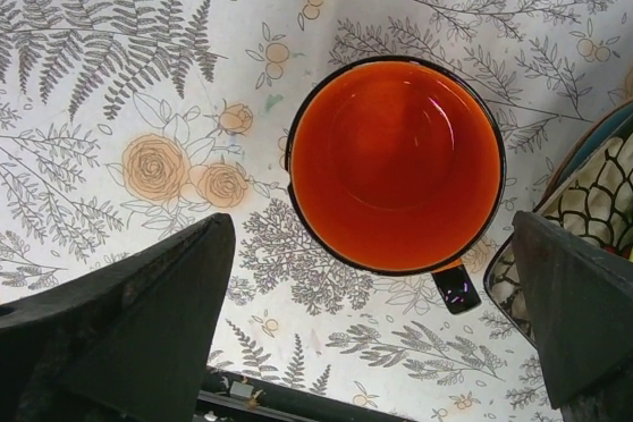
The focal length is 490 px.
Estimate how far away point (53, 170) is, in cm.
28.7
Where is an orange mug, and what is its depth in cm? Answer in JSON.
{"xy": [395, 142], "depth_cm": 27.1}
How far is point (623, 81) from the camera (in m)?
0.271
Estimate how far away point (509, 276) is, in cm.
21.9
